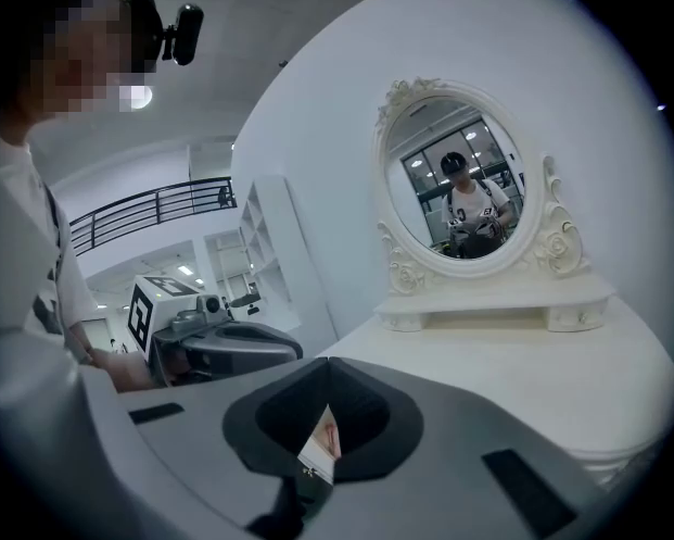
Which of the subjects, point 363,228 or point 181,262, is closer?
point 363,228

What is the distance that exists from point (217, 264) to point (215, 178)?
197.8 centimetres

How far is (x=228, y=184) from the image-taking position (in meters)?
3.049

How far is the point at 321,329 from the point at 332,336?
11.6 centimetres

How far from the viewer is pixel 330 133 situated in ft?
2.483

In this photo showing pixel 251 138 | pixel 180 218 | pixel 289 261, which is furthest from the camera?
pixel 180 218

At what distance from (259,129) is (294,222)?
1295 mm

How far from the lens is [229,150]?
10.529 ft

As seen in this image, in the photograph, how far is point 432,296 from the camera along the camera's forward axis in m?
0.545

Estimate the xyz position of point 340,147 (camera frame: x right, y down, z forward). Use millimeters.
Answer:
(22, -637, 742)

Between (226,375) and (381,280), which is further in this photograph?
(381,280)

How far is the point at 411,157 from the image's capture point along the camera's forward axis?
1.678 feet

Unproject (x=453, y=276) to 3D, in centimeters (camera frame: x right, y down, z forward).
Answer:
(38.8, 2.0, 48.7)

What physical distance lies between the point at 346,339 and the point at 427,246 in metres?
0.490

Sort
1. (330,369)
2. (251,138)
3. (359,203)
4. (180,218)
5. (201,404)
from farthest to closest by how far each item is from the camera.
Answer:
(180,218) → (251,138) → (359,203) → (330,369) → (201,404)

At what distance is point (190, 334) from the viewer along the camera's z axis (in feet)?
0.384

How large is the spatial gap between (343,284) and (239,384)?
0.976 meters

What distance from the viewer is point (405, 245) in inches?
23.22

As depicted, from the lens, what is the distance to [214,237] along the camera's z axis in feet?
8.736

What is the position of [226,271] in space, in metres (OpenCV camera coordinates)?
(-2.603, 0.012, 3.407)

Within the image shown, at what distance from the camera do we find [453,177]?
441 millimetres

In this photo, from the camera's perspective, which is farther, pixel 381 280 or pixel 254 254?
pixel 254 254

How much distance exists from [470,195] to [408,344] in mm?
518
